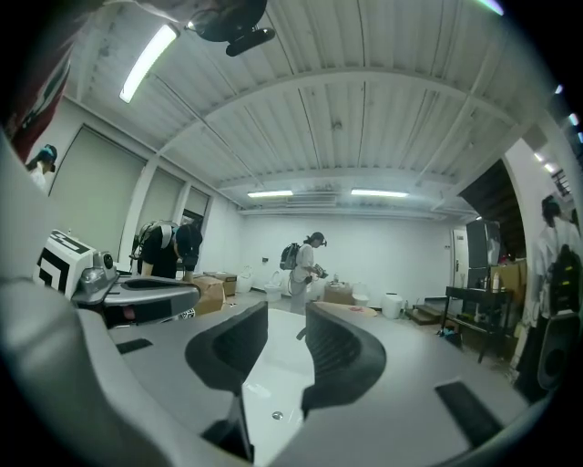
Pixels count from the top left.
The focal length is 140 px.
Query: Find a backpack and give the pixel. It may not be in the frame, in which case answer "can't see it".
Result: (290, 256)
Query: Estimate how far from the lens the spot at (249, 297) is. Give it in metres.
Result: 3.12 meters
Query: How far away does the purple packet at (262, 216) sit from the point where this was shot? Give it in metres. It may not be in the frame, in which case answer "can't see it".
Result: can't see it
